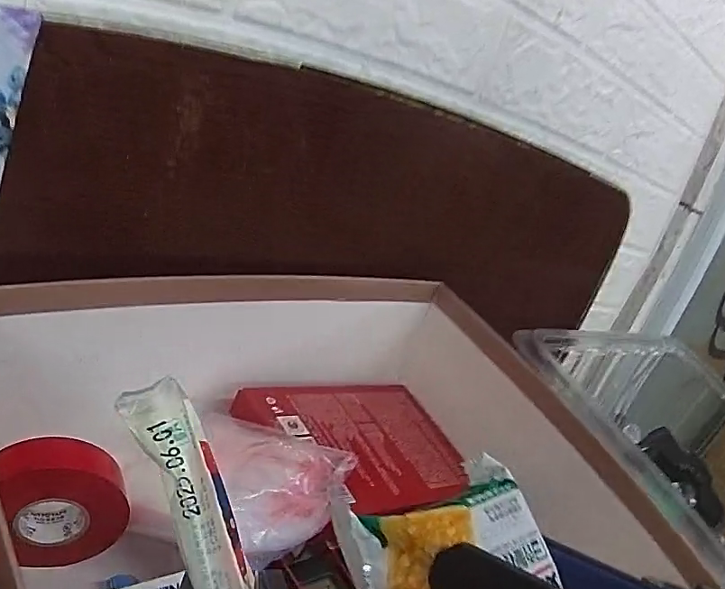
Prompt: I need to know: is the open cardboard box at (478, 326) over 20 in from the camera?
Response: no

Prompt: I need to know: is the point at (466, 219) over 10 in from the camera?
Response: yes

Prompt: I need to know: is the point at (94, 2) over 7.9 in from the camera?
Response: yes

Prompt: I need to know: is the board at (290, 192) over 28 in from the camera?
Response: no

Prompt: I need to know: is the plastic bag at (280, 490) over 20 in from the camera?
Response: no

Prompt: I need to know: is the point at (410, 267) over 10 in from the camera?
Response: yes

